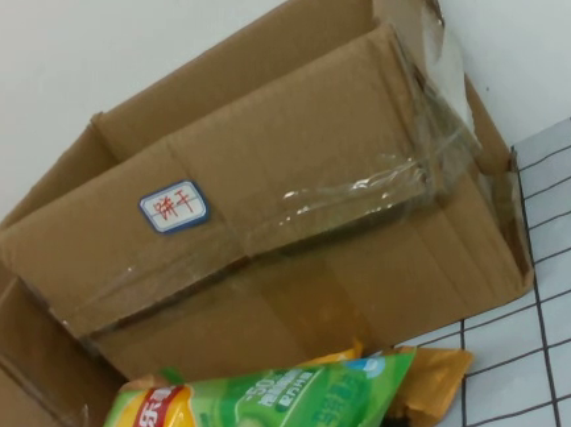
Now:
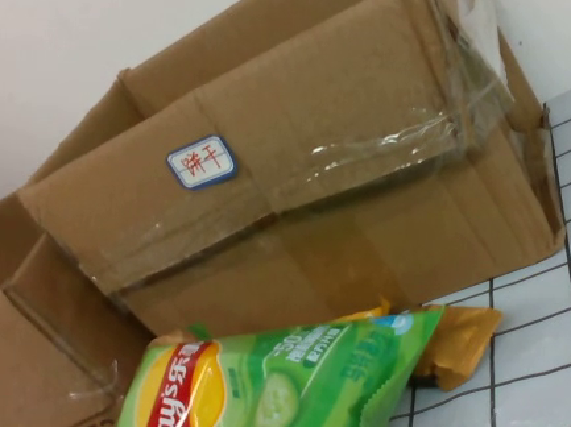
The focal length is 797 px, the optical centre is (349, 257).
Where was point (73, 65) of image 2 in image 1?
[46, 109]
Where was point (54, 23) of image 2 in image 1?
[28, 68]
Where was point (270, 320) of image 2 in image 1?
[243, 363]
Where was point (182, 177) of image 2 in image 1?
[154, 221]
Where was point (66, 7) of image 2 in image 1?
[40, 52]
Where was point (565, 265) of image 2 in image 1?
[533, 306]
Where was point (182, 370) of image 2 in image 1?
[153, 416]
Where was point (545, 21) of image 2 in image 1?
[511, 68]
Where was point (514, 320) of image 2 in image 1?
[485, 361]
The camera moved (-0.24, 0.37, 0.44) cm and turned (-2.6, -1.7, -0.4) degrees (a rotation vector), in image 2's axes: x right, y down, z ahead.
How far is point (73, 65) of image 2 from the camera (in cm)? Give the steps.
Match in image 1: (46, 109)
Lens distortion: small
Corrected for the turn = (46, 109) rotated by (2.6, 1.7, 0.4) degrees = (71, 71)
Disparity in y = 71 - 65 = 6 px, too small to triangulate
Depth ≈ 61.4 cm
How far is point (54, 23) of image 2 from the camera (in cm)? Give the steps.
Match in image 1: (28, 68)
Lens distortion: small
Corrected for the turn = (28, 68) rotated by (2.6, 1.7, 0.4) degrees = (53, 30)
Disparity in y = 30 - 23 = 7 px, too small to triangulate
Depth ≈ 59.6 cm
